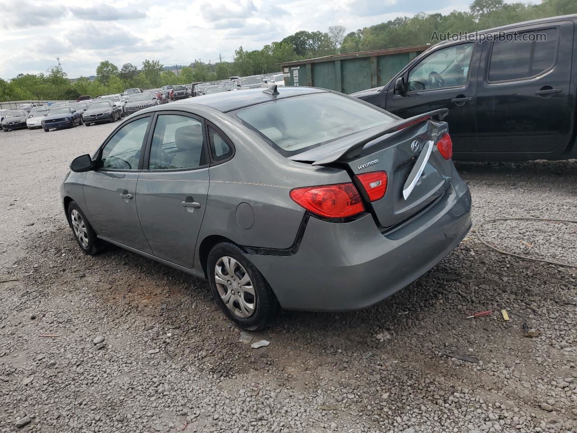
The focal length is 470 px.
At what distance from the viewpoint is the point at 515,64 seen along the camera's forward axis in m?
5.80

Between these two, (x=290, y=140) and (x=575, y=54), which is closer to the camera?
(x=290, y=140)

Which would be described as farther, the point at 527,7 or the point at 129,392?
the point at 527,7

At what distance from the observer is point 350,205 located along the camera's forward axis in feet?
9.07

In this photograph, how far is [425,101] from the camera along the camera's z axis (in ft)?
21.5

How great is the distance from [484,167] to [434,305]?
4345mm

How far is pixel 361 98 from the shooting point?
7.22 metres

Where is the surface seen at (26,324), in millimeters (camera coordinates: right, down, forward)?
(-2244, 926, 4066)

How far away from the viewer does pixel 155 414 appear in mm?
2789

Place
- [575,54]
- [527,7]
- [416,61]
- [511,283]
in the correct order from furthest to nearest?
[527,7], [416,61], [575,54], [511,283]

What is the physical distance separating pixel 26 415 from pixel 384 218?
2508 millimetres

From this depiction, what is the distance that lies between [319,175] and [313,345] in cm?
122

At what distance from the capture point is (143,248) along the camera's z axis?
14.1ft

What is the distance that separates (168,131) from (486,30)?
4.50 meters

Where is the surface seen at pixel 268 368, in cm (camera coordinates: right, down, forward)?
(-13, 99, 309)

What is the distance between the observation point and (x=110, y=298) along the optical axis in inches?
173

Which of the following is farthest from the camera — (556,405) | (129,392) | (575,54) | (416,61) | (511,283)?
(416,61)

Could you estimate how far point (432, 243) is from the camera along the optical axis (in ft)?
10.2

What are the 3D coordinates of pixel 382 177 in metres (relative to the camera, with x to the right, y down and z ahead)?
(0.57, -0.24, 2.86)

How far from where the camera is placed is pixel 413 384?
2744mm

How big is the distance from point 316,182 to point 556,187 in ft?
14.3

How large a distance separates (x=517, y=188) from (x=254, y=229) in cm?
429
